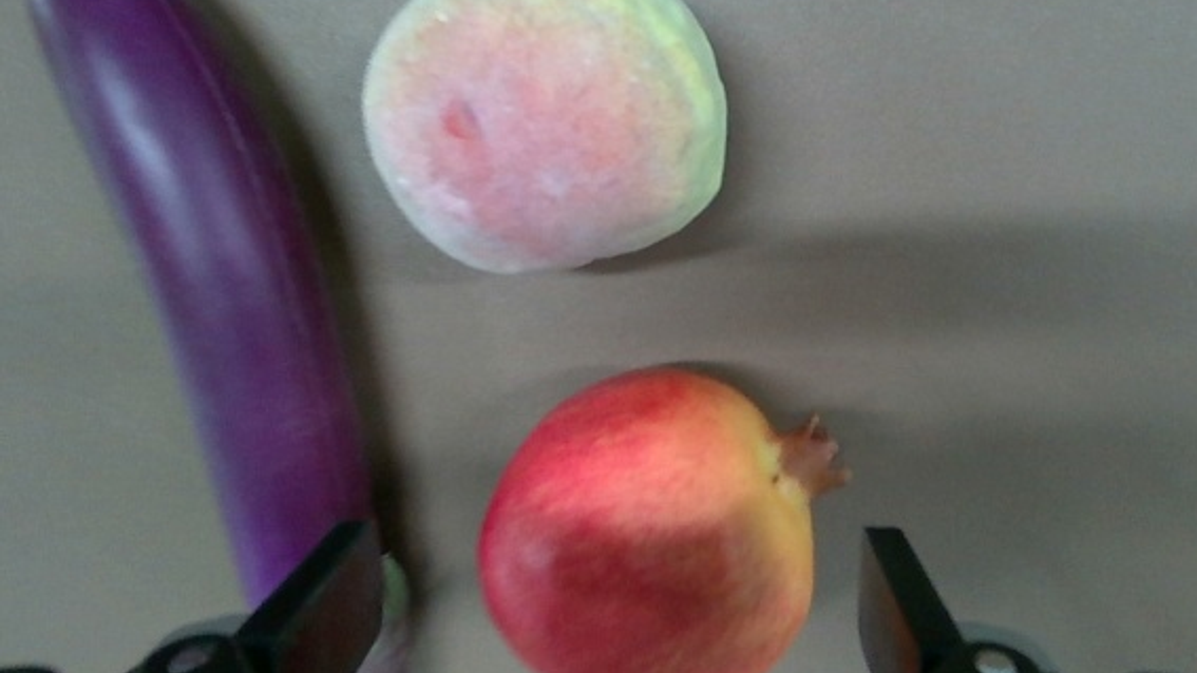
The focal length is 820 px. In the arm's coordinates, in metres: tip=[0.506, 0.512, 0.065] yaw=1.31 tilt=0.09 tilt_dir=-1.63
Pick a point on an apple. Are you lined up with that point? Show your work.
Apple: pixel (651, 539)
Spot straight below the gripper: (628, 539)
Error right in the image ~ 0.004 m
Error up in the image ~ -0.001 m
Image right, in the arm's axes = (cos(yaw), sin(yaw)) = (cos(1.31), sin(1.31)) = (0.258, 0.966)
Image up, in the arm's axes = (-sin(yaw), cos(yaw)) = (-0.966, 0.258)
Move = error right * image right + error up * image up = 0.004 * (0.258, 0.966) + (-0.001) * (-0.966, 0.258) = (0.002, 0.004) m
Target = tip + move = (0.506, 0.512) + (0.002, 0.004) = (0.508, 0.516) m
Distance to move = sqrt(0.002**2 + 0.004**2) = 0.004 m
Lined up (within 0.02 m)? 0.004 < 0.02, so yes
